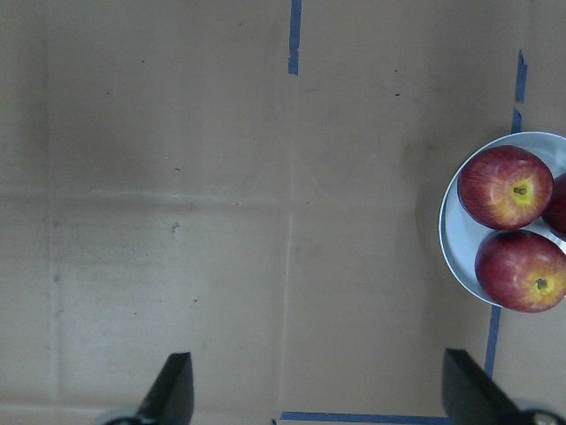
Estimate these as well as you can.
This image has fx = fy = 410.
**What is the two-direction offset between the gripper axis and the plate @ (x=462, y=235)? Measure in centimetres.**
17.2 cm to the right, then 0.8 cm up

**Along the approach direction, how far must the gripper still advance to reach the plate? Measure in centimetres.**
27.2 cm

